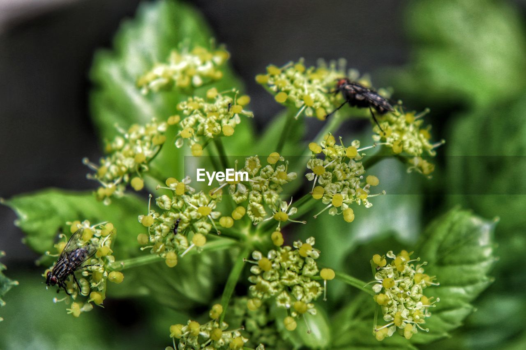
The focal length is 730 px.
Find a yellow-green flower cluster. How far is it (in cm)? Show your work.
Position in the image: (93, 271)
Edges: (77, 316), (96, 224)
Size in the image = √((96 − 77)² + (316 − 224)²) = 94 px
Real size ≈ 1.2 cm
Distance from the camera = focal length × real size ÷ size in the image = 730 × 1.2 ÷ 94 = 9.3 cm
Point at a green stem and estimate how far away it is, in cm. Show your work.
Position in the image: (158, 258)
Edges: (108, 268), (235, 241)
Size in the image = √((235 − 108)² + (268 − 241)²) = 130 px
Real size ≈ 1.7 cm
Distance from the camera = focal length × real size ÷ size in the image = 730 × 1.7 ÷ 130 = 9.5 cm
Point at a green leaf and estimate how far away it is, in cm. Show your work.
Position in the image: (455, 268)
Edges: (439, 338), (468, 211)
Size in the image = √((468 − 439)² + (338 − 211)²) = 130 px
Real size ≈ 1.8 cm
Distance from the camera = focal length × real size ÷ size in the image = 730 × 1.8 ÷ 130 = 10.1 cm
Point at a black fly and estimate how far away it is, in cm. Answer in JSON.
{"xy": [362, 98], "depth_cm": 9.7}
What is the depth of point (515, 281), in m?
0.118
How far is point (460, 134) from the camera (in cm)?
12.4
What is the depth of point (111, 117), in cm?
12.6
